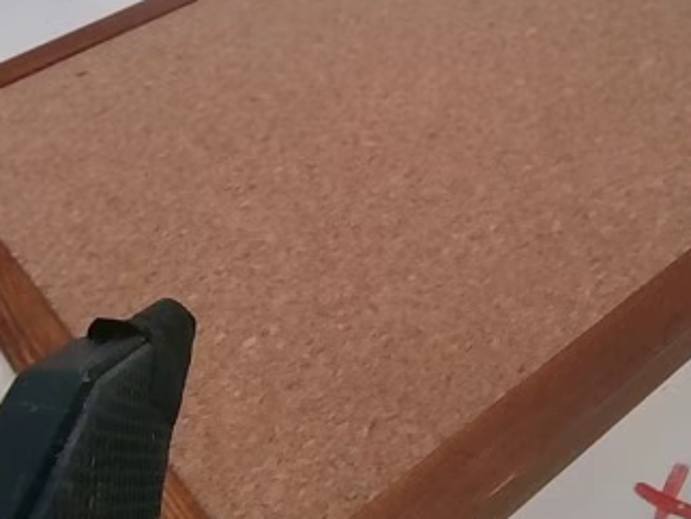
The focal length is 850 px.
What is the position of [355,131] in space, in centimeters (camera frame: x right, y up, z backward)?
(0.4, 4.4, -29.4)

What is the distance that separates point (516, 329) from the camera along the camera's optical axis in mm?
219

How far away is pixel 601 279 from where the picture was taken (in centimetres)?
22.6

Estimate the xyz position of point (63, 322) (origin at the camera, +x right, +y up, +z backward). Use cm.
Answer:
(-8.1, -1.8, -24.7)

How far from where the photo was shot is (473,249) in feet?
0.80

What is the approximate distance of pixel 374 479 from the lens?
193 mm

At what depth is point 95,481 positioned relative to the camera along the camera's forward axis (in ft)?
0.24

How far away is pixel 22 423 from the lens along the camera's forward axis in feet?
0.24

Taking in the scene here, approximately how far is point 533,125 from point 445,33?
0.07 m

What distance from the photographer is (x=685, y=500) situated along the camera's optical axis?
19.0cm

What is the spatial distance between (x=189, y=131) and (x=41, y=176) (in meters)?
0.05

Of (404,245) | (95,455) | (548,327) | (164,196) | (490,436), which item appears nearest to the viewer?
(95,455)

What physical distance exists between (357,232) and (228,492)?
9.0 cm

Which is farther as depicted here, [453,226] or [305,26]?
[305,26]

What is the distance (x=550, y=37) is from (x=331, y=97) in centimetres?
8.8

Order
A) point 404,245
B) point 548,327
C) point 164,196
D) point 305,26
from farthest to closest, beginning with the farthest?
point 305,26, point 164,196, point 404,245, point 548,327

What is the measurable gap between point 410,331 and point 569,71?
0.436 feet

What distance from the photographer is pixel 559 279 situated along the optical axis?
0.749 feet

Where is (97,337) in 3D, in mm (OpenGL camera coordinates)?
(-27, -9, -95)

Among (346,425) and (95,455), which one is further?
(346,425)

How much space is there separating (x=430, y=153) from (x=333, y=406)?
10.3 cm

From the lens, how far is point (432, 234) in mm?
250
